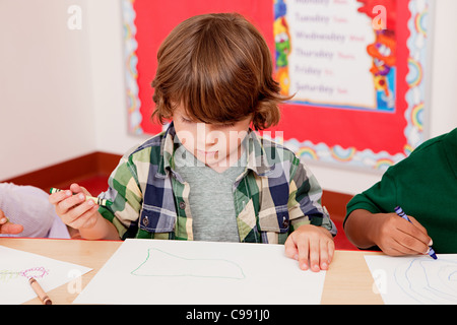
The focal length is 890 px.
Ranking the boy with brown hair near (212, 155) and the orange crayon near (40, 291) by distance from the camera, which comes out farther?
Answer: the boy with brown hair
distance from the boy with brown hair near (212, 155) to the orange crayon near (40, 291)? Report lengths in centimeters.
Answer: Approximately 45.0 cm.
